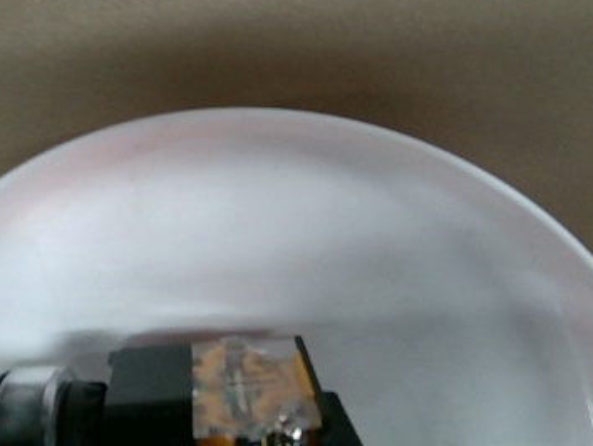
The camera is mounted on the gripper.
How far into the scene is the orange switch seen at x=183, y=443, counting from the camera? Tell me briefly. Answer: The orange switch seen at x=183, y=443 is at a depth of 11.8 cm.
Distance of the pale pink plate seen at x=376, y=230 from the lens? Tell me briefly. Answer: The depth of the pale pink plate seen at x=376, y=230 is 14.6 cm.
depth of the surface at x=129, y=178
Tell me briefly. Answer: The surface at x=129, y=178 sits 13.9 cm from the camera.
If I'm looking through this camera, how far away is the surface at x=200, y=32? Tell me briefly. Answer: The camera is separated from the surface at x=200, y=32 by 13.5 cm.
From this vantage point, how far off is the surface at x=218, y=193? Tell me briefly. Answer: From the lens, the surface at x=218, y=193 is about 14.2 cm away.
